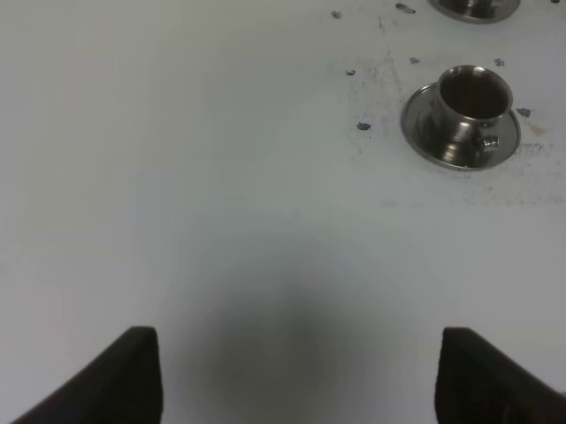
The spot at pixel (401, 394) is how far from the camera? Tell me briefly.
The spot at pixel (401, 394) sits 332 mm from the camera.
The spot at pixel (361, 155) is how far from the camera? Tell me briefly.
The spot at pixel (361, 155) sits 424 mm from the camera.
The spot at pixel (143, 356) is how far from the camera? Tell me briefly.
The spot at pixel (143, 356) sits 107 mm from the camera.
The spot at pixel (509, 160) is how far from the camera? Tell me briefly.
The spot at pixel (509, 160) sits 429 mm from the camera.
